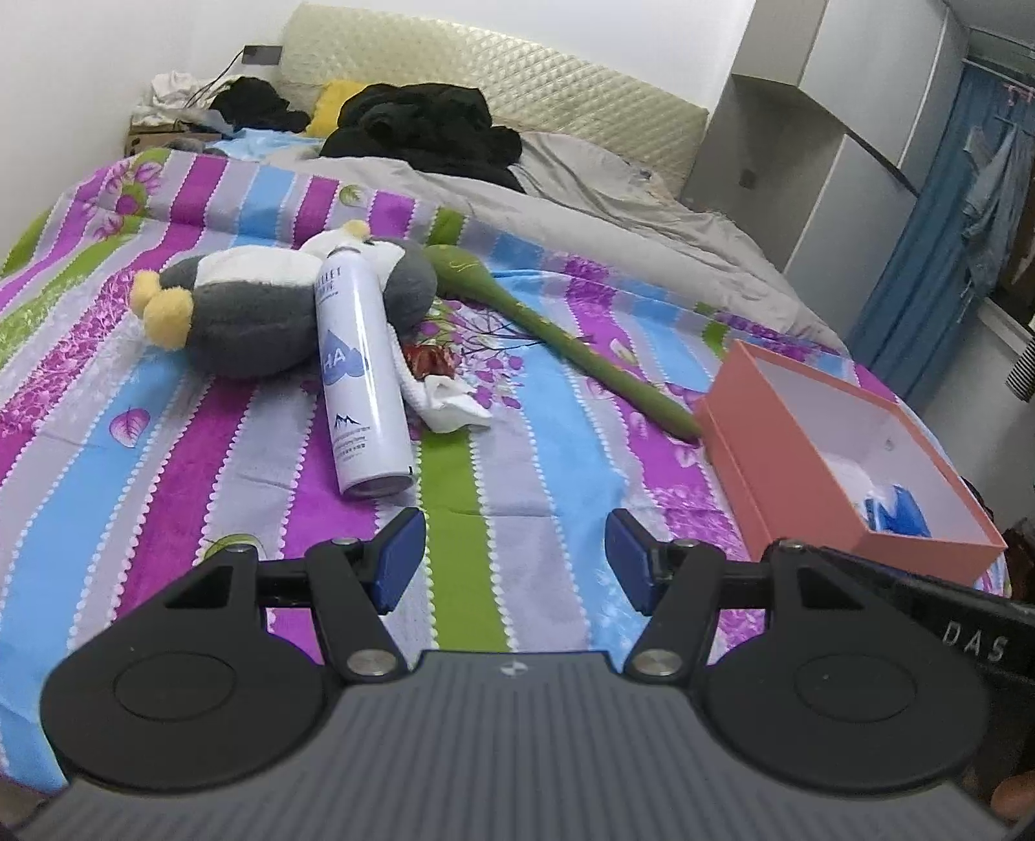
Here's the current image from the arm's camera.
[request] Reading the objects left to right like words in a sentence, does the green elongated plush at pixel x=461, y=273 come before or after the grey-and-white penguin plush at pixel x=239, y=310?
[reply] after
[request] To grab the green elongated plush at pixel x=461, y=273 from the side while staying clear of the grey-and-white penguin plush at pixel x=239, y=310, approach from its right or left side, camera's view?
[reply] right
